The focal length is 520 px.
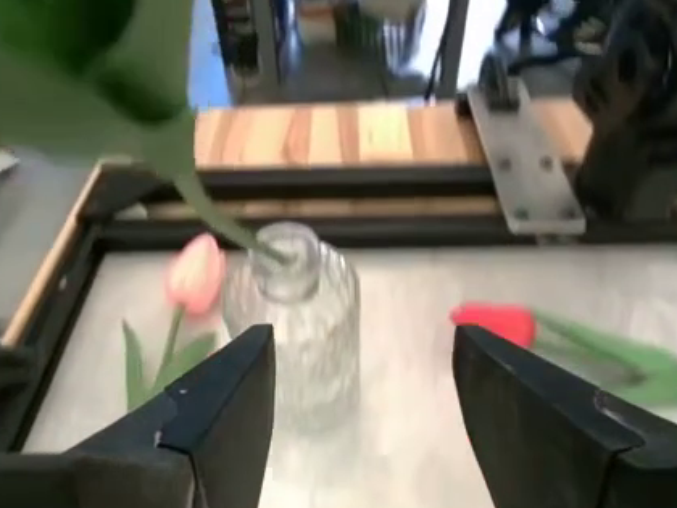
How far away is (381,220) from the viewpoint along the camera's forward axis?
361mm

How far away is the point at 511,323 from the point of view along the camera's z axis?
0.934ft

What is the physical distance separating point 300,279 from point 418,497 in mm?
120

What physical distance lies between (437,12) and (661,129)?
1902 mm

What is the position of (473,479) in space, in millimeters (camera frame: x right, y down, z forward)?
(64, 108, 251)

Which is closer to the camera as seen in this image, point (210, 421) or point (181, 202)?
point (210, 421)

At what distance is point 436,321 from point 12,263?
1.580 meters

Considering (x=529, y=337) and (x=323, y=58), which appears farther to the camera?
(x=323, y=58)

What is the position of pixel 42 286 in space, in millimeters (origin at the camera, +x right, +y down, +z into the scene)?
(-190, 21, 326)

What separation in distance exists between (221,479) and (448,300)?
27.2 cm

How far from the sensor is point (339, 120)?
471mm

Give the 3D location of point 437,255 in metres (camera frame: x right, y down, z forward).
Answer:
(0.066, 0.001, 0.354)

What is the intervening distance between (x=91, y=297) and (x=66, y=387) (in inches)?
2.59

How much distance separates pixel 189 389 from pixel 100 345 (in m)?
0.266

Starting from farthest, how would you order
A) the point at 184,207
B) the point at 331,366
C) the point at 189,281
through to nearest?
1. the point at 184,207
2. the point at 189,281
3. the point at 331,366

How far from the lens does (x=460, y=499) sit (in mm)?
245

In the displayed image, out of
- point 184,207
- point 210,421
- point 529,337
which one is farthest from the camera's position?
point 184,207

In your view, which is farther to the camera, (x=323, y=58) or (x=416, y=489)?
(x=323, y=58)

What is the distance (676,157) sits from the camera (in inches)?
12.38

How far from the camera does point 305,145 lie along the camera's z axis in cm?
44.2

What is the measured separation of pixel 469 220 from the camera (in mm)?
359

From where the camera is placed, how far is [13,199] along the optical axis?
1711 mm

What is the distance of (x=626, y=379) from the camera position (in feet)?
0.931
